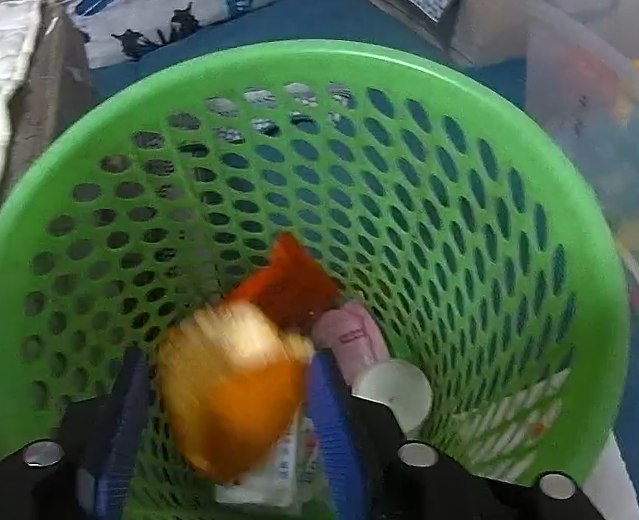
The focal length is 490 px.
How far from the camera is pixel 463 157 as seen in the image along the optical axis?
0.249 meters

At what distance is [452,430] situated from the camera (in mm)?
283

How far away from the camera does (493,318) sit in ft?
0.864

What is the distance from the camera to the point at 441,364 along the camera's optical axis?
339mm

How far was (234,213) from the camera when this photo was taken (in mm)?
323

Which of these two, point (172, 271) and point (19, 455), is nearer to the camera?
point (19, 455)

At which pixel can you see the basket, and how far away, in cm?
[595, 235], 17.5 cm

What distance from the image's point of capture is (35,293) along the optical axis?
19.1 cm

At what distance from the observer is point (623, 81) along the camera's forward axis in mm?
351

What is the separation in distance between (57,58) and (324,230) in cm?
27.1

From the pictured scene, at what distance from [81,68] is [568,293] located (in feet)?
1.457

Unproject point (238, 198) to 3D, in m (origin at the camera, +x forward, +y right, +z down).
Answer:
(0.315, -0.053, -0.040)

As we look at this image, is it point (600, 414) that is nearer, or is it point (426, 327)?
point (600, 414)

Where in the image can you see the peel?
(237, 404)

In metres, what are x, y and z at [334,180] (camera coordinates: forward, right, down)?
(0.315, 0.010, -0.052)

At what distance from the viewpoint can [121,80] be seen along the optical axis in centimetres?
91.2

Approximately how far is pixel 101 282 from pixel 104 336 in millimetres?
30

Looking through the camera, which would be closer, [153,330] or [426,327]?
[153,330]

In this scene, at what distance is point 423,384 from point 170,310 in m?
0.180
